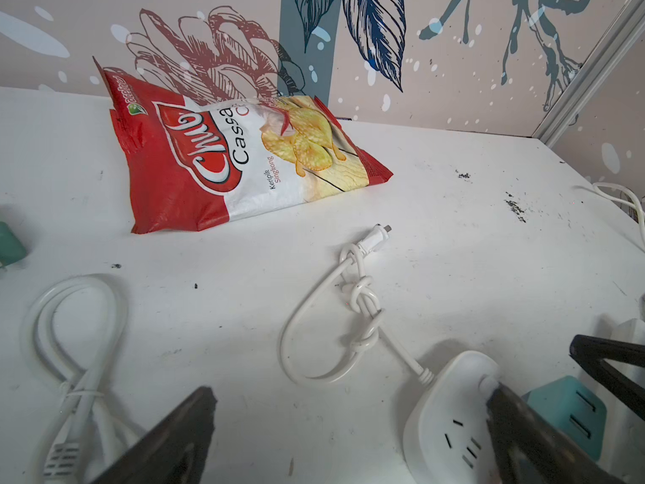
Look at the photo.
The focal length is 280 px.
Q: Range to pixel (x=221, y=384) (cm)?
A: 20.3cm
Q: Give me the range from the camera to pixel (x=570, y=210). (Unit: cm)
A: 45.1cm
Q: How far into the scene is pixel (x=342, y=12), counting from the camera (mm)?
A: 406mm
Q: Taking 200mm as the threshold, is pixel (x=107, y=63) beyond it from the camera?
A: yes
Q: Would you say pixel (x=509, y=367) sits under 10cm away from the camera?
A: no
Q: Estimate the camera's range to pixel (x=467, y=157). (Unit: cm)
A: 49.3cm
